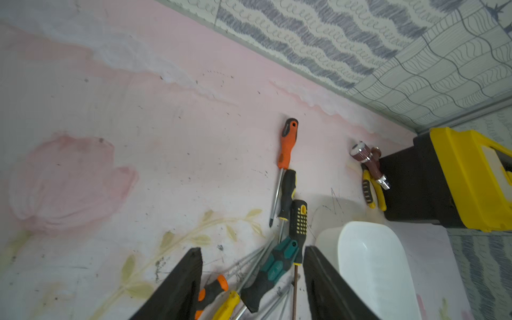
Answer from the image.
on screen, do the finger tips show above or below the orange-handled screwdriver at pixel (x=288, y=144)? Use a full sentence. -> In the picture, the finger tips are below the orange-handled screwdriver at pixel (x=288, y=144).
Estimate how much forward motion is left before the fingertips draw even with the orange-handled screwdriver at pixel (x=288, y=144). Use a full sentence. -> The fingertips would draw even with the orange-handled screwdriver at pixel (x=288, y=144) after a forward move of 25.0 centimeters.
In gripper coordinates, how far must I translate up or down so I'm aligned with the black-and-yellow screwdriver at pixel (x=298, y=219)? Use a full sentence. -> The up/down move of the end effector in its own frame that lines it up with the black-and-yellow screwdriver at pixel (x=298, y=219) is 12.8 centimeters down.
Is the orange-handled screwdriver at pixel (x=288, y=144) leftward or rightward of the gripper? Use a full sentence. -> Relative to the gripper, the orange-handled screwdriver at pixel (x=288, y=144) is on the right.
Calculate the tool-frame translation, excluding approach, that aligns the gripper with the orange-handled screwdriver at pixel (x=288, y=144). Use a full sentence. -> In the gripper's frame, pointing the fingers straight at the orange-handled screwdriver at pixel (x=288, y=144) calls for a shift of 6.8 centimeters to the right and 4.8 centimeters down.
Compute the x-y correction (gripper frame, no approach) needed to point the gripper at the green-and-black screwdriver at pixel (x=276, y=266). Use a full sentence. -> In the gripper's own frame, pointing the fingers straight at the green-and-black screwdriver at pixel (x=276, y=266) calls for a shift of 3.2 centimeters to the right and 14.5 centimeters down.
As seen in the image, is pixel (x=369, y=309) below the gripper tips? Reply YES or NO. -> YES.
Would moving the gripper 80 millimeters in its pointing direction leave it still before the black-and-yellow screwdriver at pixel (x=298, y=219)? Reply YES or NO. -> YES
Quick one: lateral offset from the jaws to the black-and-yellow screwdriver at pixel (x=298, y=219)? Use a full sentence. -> The off-center distance of the black-and-yellow screwdriver at pixel (x=298, y=219) from the gripper centerline is 7.3 centimeters to the right.
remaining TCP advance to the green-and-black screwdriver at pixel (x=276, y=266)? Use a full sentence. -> The forward distance from the fingertips along the gripper's pointing direction to the green-and-black screwdriver at pixel (x=276, y=266) is 9.1 centimeters.
